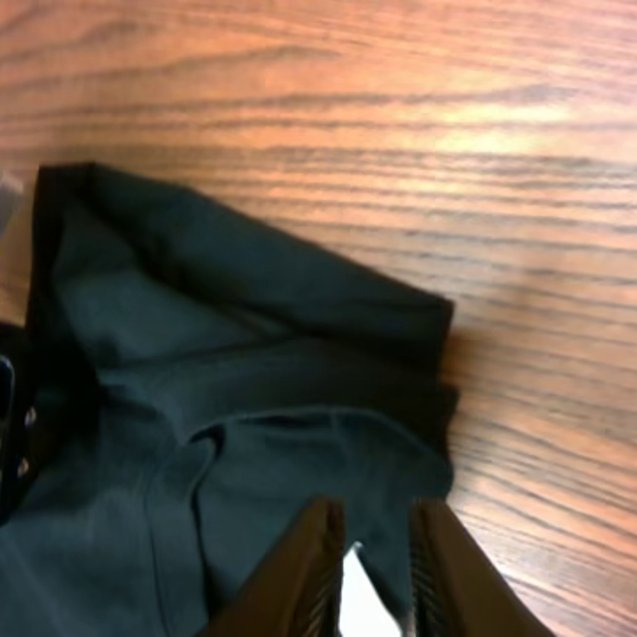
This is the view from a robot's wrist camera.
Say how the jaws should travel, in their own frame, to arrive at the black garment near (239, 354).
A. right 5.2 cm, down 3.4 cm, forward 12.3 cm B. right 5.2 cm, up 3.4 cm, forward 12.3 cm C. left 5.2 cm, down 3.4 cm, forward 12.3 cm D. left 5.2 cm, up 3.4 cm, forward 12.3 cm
C
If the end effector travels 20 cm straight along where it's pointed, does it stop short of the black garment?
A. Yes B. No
B
